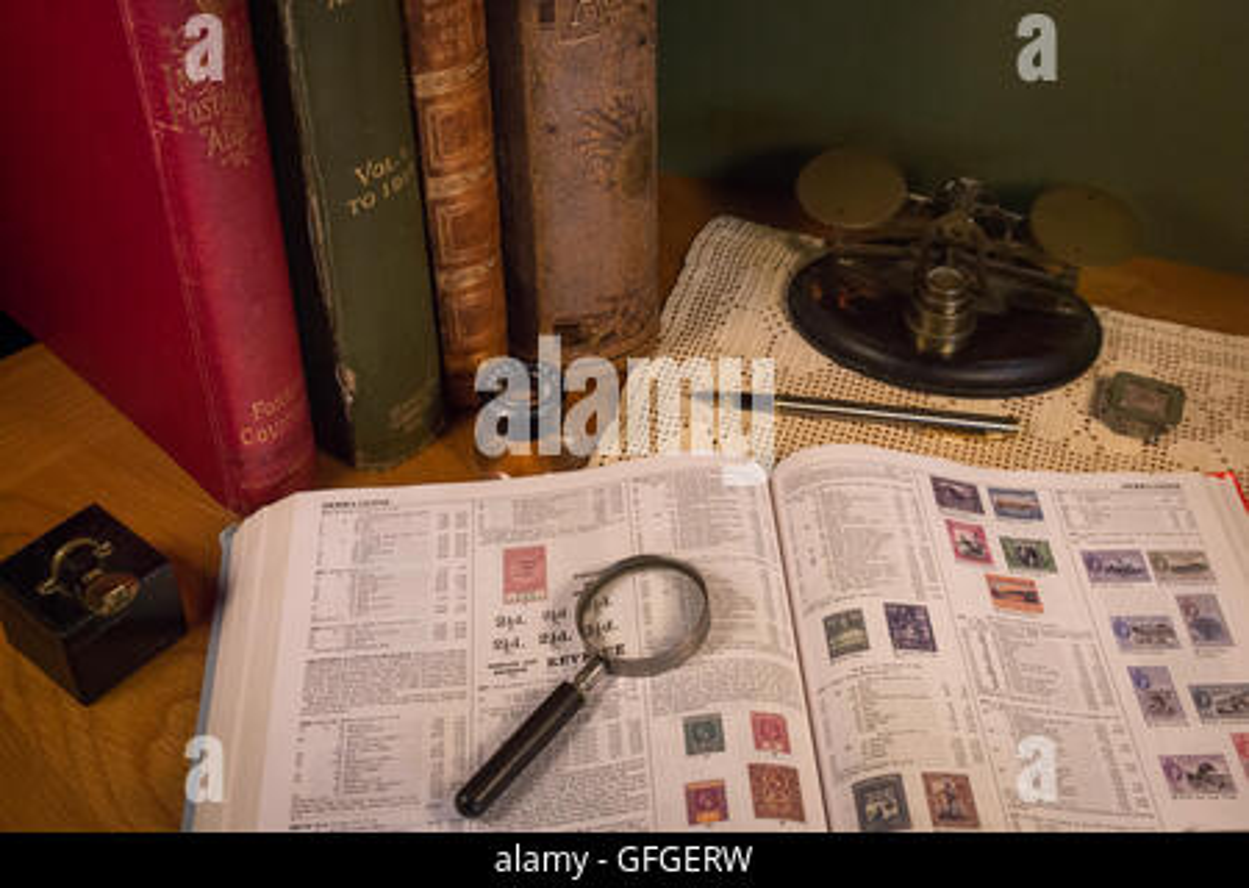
In reality, the magnifying glass handle located at (x=520, y=750) is 10 millimeters wide.
From one end to the other, the black circular base located at (x=961, y=376) is roughly 131 millimeters.
Comparing how far the magnifying glass located at (x=614, y=645) and the black circular base located at (x=961, y=376) are from the camera, the nearer is the magnifying glass.
The catalog page located at (x=503, y=642) sits 727 millimeters from the camera.
